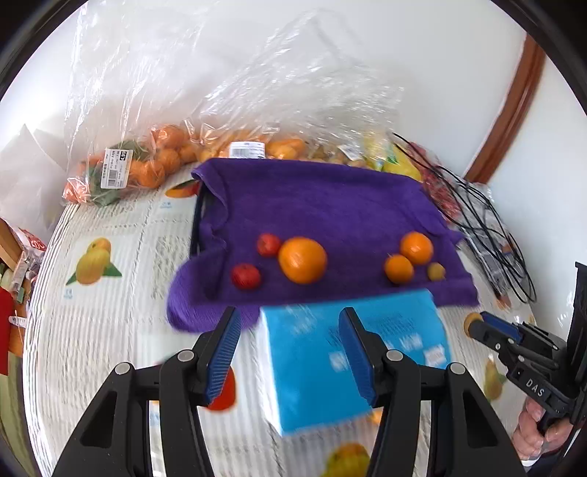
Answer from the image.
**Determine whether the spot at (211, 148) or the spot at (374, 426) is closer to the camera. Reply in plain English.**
The spot at (374, 426) is closest.

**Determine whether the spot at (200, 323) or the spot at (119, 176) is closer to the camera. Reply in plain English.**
The spot at (200, 323) is closest.

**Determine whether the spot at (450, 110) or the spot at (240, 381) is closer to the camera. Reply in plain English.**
The spot at (240, 381) is closest.

